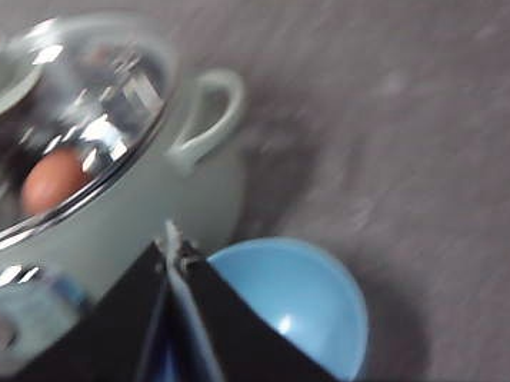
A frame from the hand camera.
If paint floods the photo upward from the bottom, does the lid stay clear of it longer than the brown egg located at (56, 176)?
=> Yes.
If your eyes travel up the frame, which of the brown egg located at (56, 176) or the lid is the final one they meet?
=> The lid.
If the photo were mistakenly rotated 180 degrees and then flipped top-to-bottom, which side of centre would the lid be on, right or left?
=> Right.
